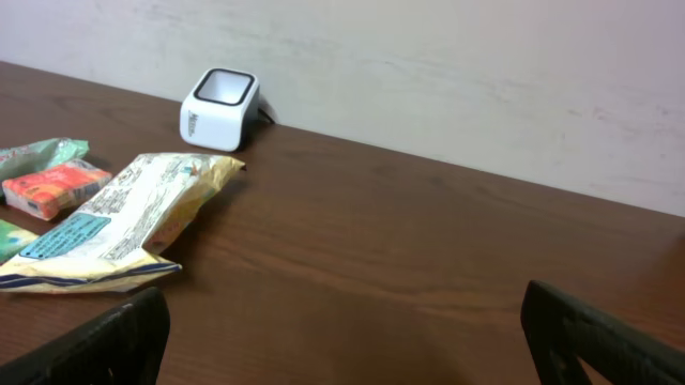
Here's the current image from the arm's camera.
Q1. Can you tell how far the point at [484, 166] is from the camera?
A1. It's 60.8 centimetres away.

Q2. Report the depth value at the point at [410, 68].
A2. Around 54.9 centimetres.

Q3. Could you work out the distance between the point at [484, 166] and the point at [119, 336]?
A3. The distance is about 61.8 centimetres.

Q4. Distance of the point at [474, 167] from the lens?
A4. 61.1 centimetres, roughly.

